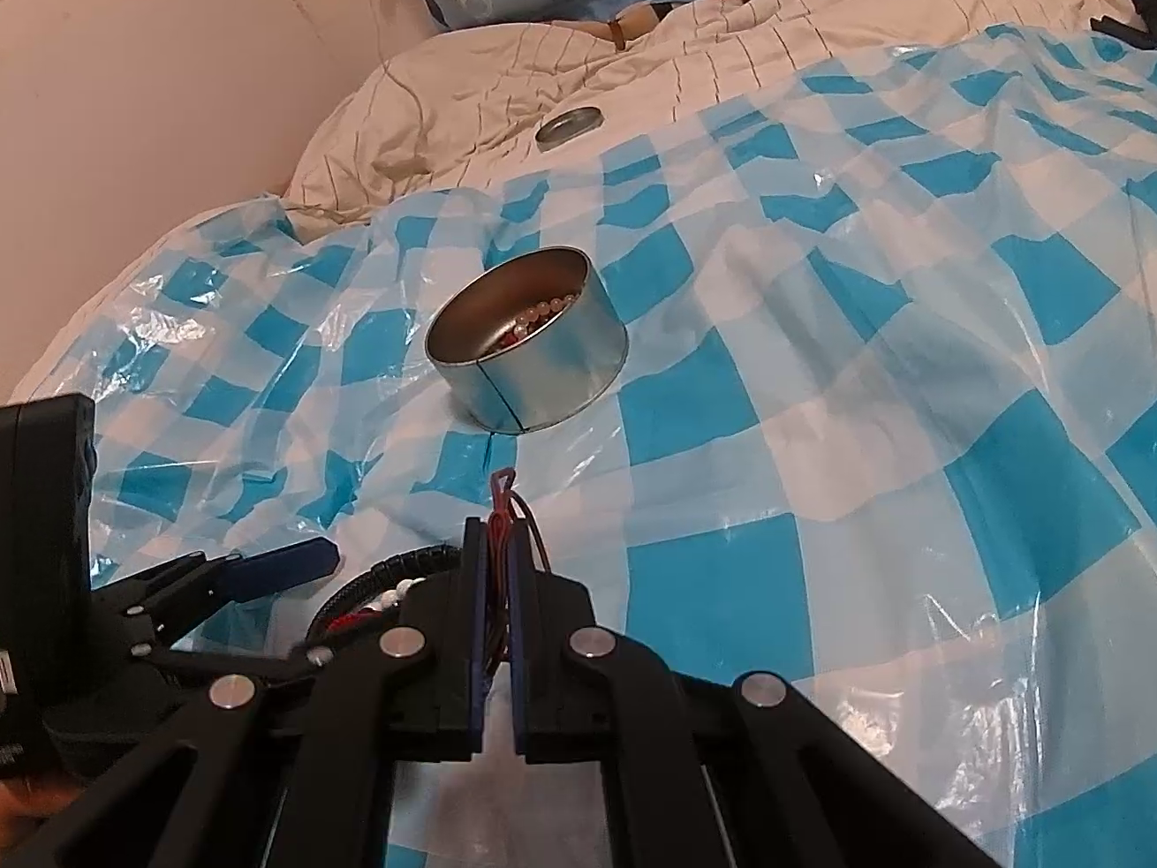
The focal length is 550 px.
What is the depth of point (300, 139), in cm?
107.4
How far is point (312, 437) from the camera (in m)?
0.370
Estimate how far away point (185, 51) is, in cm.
82.7
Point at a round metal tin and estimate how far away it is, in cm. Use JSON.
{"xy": [526, 350], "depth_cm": 24.8}
